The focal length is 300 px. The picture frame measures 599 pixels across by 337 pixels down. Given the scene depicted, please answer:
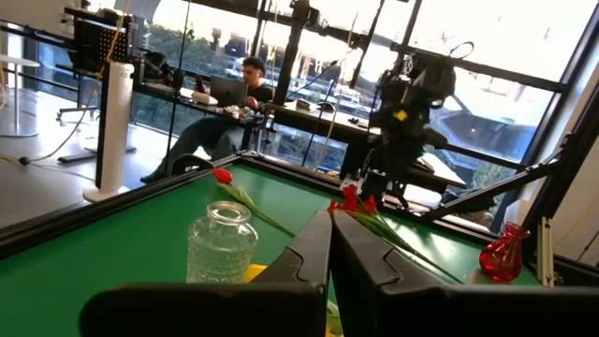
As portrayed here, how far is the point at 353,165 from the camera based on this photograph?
45.35 inches

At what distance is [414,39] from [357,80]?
2347 mm

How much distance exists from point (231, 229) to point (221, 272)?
49mm

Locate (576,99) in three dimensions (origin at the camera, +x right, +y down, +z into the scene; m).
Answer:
(2.476, -0.650, 2.708)

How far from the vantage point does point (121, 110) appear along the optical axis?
2.09 meters

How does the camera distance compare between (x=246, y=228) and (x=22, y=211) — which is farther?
(x=22, y=211)

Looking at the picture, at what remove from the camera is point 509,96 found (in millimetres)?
3047

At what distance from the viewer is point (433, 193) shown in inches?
43.87

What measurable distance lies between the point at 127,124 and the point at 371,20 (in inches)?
74.23

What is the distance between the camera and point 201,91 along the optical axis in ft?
8.49

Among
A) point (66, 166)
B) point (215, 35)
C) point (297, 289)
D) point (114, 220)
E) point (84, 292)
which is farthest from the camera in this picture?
point (215, 35)

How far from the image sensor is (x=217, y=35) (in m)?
3.40

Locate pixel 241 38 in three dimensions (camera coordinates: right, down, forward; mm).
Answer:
(-674, -1486, 3375)

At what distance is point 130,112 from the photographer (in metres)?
2.16

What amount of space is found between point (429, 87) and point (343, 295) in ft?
1.73

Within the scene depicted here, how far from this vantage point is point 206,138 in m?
2.59

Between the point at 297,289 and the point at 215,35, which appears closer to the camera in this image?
the point at 297,289

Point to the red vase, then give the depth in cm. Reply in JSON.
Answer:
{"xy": [500, 255], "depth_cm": 58.2}

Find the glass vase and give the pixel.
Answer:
(223, 245)
